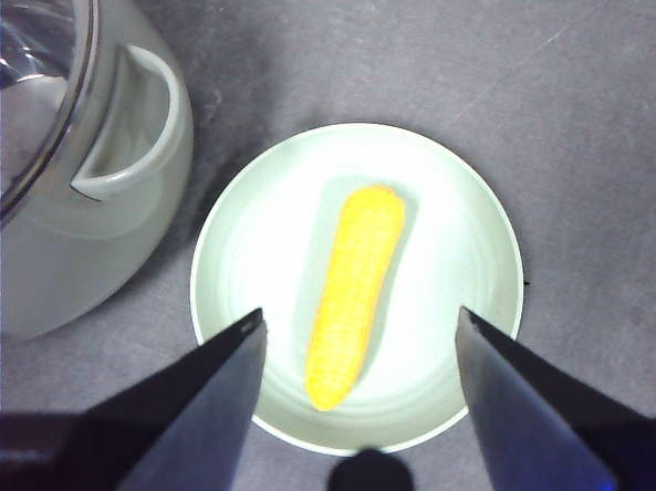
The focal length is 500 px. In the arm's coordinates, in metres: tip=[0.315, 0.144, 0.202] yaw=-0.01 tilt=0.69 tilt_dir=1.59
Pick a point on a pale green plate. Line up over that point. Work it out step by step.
Pale green plate: at (261, 256)
Going straight down, the gripper lands at: (364, 356)
Gap right in the picture ≈ -0.069 m
Gap up in the picture ≈ 0.064 m
Picture right, in the arm's axes = (cos(yaw), sin(yaw)) = (cos(-0.01), sin(-0.01)) = (1.000, -0.010)
Picture up, in the arm's axes = (-sin(yaw), cos(yaw)) = (0.010, 1.000)
Move = gap right × picture right + gap up × picture up = -0.069 × (1.000, -0.010) + 0.064 × (0.010, 1.000) = (-0.068, 0.065) m
Target = tip + move = (0.315, 0.144) + (-0.068, 0.065) = (0.247, 0.209) m
Distance to move = √((-0.068)² + 0.065²) = 0.094 m
Lined up to begin with (within 0.02 m)? 0.094 ≥ 0.02, so no
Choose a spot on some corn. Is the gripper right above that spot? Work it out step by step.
Corn: at (372, 215)
Going straight down, the gripper lands at: (364, 356)
Gap right in the picture ≈ 0.003 m
Gap up in the picture ≈ 0.080 m
Picture right, in the arm's axes = (cos(yaw), sin(yaw)) = (cos(-0.01), sin(-0.01)) = (1.000, -0.010)
Picture up, in the arm's axes = (-sin(yaw), cos(yaw)) = (0.010, 1.000)
Move = gap right × picture right + gap up × picture up = 0.003 × (1.000, -0.010) + 0.080 × (0.010, 1.000) = (0.004, 0.080) m
Target = tip + move = (0.315, 0.144) + (0.004, 0.080) = (0.319, 0.224) m
Distance to move = √(0.004² + 0.080²) = 0.080 m
Lined up (within 0.02 m)? 0.080 ≥ 0.02, so no
